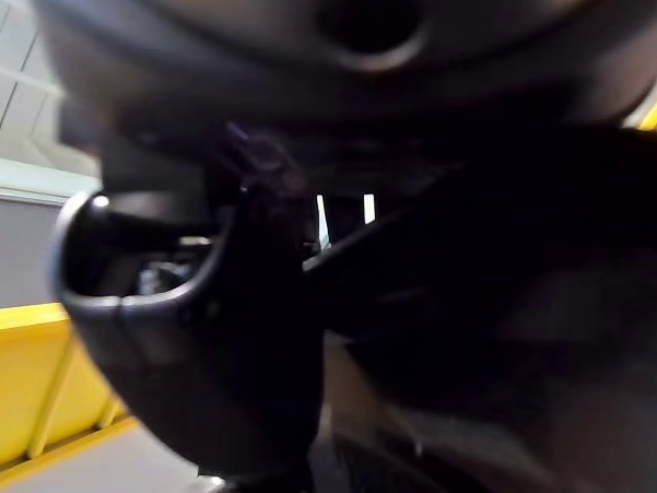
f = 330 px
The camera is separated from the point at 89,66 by 1.9 inches.
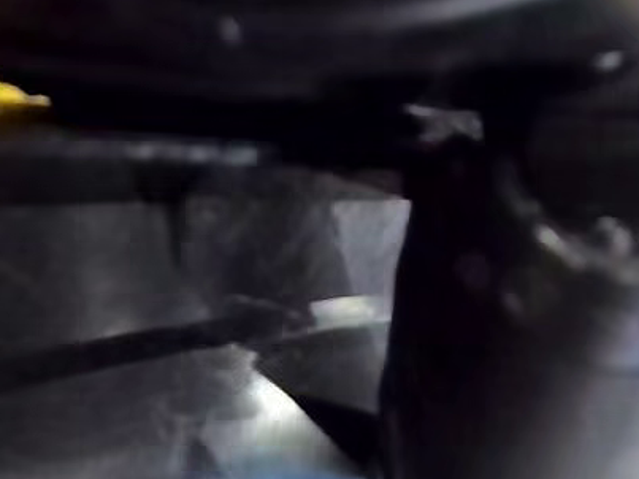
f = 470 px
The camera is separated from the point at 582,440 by 2.0 inches.
